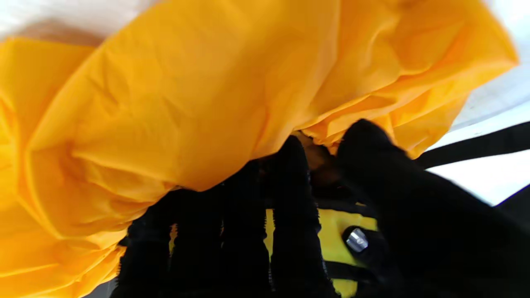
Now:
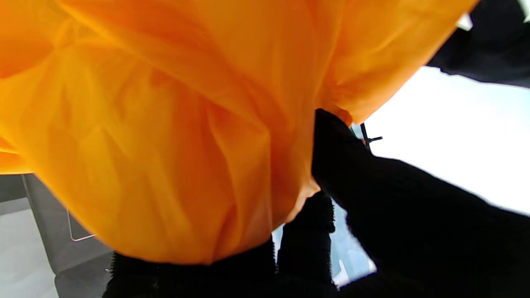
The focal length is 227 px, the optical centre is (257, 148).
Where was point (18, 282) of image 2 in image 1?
out of view
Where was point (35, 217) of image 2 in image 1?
out of view
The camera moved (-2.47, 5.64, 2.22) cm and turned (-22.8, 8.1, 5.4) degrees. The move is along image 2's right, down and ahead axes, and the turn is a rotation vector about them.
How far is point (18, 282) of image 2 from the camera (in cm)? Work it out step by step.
In image 1: out of view, so can't triangulate
Estimated depth ≈ 35.5 cm
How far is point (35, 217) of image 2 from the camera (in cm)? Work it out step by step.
In image 1: out of view, so can't triangulate
Estimated depth ≈ 38.1 cm
